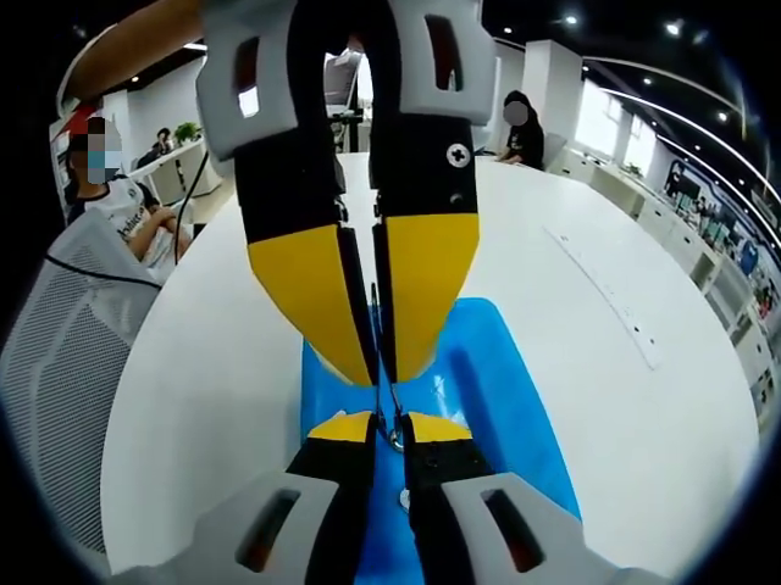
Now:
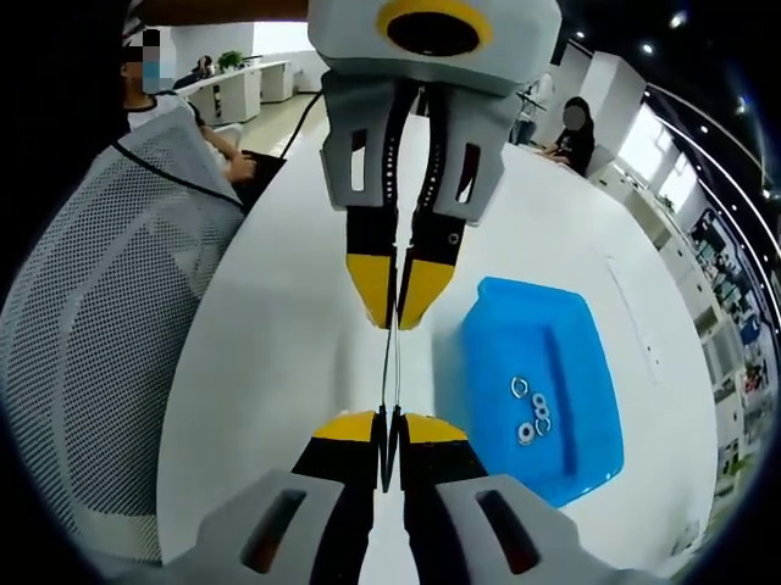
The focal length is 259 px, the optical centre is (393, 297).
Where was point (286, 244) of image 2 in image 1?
[182, 315]
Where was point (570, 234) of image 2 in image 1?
[507, 228]
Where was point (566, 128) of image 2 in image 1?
[512, 127]
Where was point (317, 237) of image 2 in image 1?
[207, 303]
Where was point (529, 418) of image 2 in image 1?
hidden
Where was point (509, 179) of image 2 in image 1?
hidden
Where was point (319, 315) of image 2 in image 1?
[196, 378]
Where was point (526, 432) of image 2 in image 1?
hidden
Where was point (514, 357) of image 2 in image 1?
[403, 400]
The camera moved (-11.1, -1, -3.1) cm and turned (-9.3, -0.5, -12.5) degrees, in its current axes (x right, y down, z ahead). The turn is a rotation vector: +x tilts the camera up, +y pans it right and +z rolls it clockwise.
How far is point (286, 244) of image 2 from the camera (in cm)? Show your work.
Same point in image 1: (182, 315)
Lens distortion: too large to triangulate
Depth by eye ≈ 23.6 cm
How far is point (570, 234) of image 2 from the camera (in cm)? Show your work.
Same point in image 1: (507, 228)
Lens distortion: too large to triangulate
Depth by eye ≈ 37.5 cm
